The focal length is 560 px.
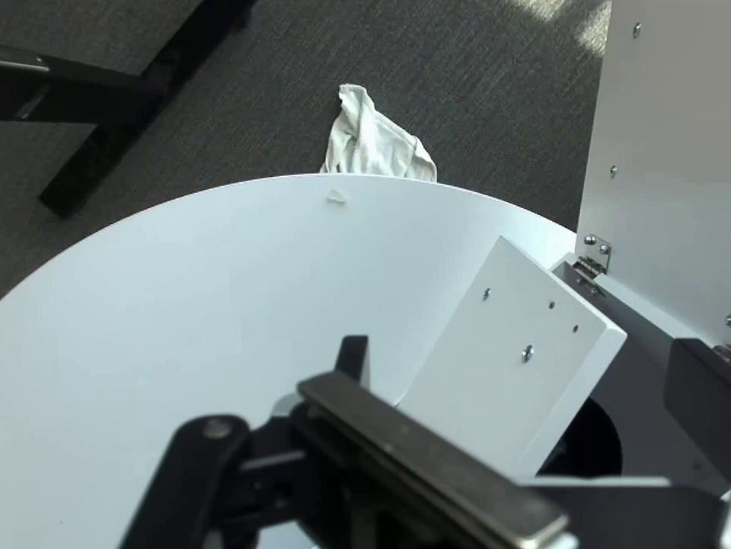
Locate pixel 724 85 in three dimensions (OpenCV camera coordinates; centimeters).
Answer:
(18.5, -9.8, 27.3)

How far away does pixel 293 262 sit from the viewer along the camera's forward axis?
0.56 meters

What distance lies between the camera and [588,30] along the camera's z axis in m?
1.21

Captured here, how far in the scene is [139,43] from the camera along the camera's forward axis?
1.21m

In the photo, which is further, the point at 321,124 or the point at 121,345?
the point at 321,124

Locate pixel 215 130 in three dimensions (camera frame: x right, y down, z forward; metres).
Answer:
(-0.330, -0.319, 1.274)

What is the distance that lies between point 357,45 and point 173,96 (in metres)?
0.41

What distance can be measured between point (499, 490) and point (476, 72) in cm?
127.1

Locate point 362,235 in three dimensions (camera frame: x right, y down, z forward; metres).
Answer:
(-0.003, -0.038, 0.555)

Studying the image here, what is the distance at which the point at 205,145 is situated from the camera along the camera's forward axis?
128.4 centimetres

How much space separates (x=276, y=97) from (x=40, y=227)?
0.60 metres

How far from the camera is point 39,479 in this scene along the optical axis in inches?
24.70

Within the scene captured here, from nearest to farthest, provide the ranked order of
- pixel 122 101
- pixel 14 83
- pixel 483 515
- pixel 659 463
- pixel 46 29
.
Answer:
pixel 483 515 < pixel 659 463 < pixel 14 83 < pixel 122 101 < pixel 46 29

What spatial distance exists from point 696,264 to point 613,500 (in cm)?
25.9

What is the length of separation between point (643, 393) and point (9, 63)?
74.8cm

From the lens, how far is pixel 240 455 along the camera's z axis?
9.9 cm

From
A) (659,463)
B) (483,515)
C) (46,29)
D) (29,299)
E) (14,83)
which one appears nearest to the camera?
(483,515)

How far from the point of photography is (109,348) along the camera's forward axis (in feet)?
1.93

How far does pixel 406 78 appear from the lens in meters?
1.24

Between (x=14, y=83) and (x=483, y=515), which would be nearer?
(x=483, y=515)

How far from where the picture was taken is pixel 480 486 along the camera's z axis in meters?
0.08

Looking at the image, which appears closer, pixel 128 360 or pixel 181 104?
pixel 128 360

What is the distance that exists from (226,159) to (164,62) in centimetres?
22.8
